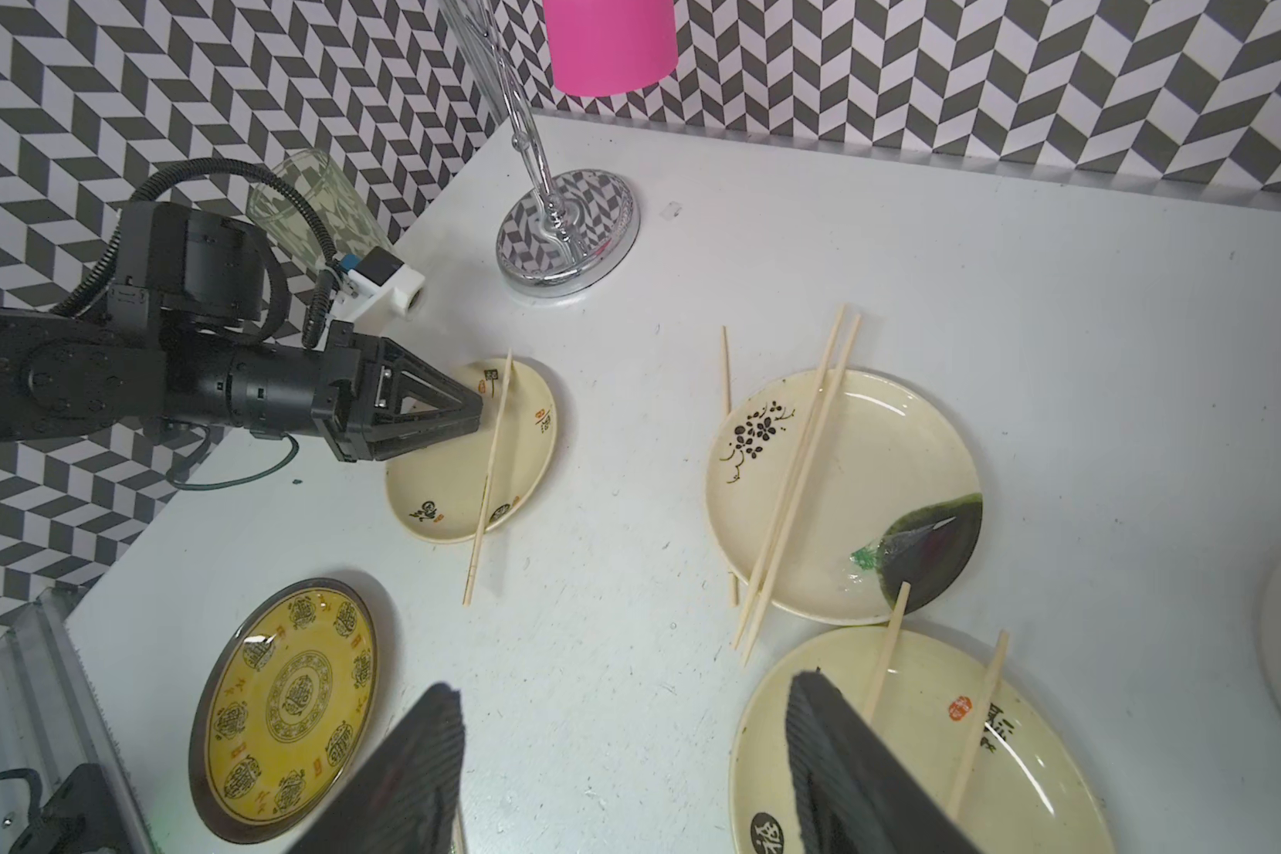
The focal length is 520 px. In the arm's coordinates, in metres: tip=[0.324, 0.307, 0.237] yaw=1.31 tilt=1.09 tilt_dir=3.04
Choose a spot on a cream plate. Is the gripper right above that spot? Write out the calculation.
Cream plate: pixel (1028, 807)
Where the gripper would land: (712, 765)
Gap right in the picture ≈ 0.138 m
Gap up in the picture ≈ -0.015 m
Picture right, in the arm's axes = (cos(yaw), sin(yaw)) = (cos(1.31), sin(1.31)) = (0.258, 0.966)
Picture up, in the arm's axes = (-sin(yaw), cos(yaw)) = (-0.966, 0.258)
Move = gap right · picture right + gap up · picture up = 0.138 · (0.258, 0.966) + (-0.015) · (-0.966, 0.258) = (0.050, 0.129) m
Target = tip + move = (0.324, 0.307) + (0.050, 0.129) = (0.374, 0.436) m
Length of the move = √(0.050² + 0.129²) = 0.138 m
Lined up (within 0.02 m)? 0.138 ≥ 0.02, so no
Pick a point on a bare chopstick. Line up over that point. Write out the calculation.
Bare chopstick: pixel (509, 350)
Where the gripper would land: (712, 765)
Gap right in the picture ≈ -0.139 m
Gap up in the picture ≈ 0.288 m
Picture right, in the arm's axes = (cos(yaw), sin(yaw)) = (cos(1.31), sin(1.31)) = (0.258, 0.966)
Picture up, in the arm's axes = (-sin(yaw), cos(yaw)) = (-0.966, 0.258)
Move = gap right · picture right + gap up · picture up = -0.139 · (0.258, 0.966) + 0.288 · (-0.966, 0.258) = (-0.314, -0.060) m
Target = tip + move = (0.324, 0.307) + (-0.314, -0.060) = (0.010, 0.247) m
Length of the move = √((-0.314)² + (-0.060)²) = 0.320 m
Lined up before moving (within 0.02 m)? 0.320 ≥ 0.02, so no
